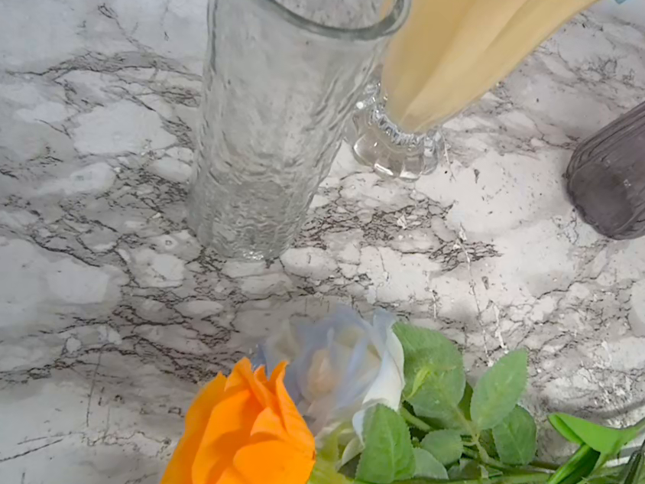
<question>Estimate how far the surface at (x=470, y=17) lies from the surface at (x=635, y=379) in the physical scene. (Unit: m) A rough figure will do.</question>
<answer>~0.32 metres</answer>
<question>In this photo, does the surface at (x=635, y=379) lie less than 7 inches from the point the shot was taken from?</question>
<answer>No</answer>
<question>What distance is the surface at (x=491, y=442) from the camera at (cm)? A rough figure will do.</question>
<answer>~29 centimetres</answer>
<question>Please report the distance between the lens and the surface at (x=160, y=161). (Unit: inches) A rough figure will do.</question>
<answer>~15 inches</answer>
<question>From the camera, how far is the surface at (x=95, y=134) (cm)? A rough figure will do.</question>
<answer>~37 centimetres</answer>
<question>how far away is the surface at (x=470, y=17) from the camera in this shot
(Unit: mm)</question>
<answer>~259 millimetres</answer>
